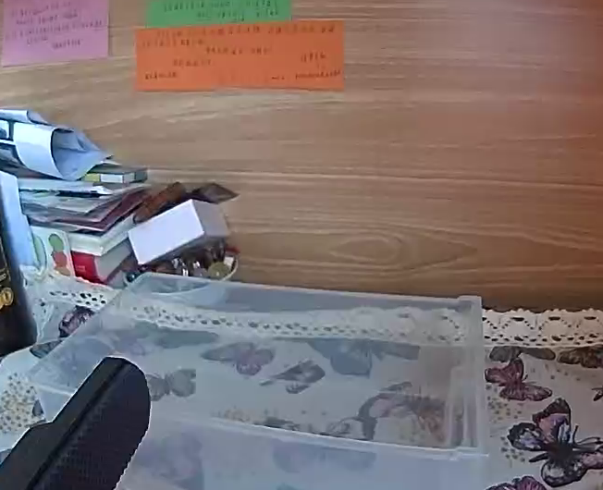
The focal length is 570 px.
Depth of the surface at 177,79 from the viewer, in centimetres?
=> 52.3
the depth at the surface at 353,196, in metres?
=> 0.526
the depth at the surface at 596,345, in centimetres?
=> 41.9
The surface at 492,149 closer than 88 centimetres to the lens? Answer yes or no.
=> Yes
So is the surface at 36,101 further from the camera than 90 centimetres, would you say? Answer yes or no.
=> No
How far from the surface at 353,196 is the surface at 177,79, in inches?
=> 8.0
